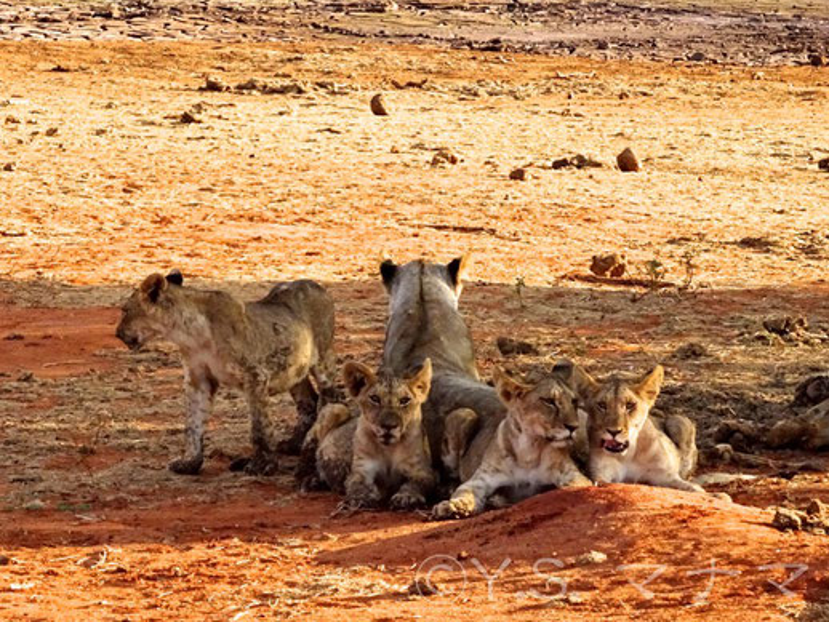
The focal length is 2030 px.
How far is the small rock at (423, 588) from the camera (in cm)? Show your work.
Edges: (407, 588), (438, 589)
Actual size ≈ 13.0 cm
Apparent size = √((438 − 407)² + (589 − 588)²) = 31 px
Distance from the camera = focal length × actual size ÷ apparent size = 2030 × 13.0 ÷ 31 = 851.3 cm
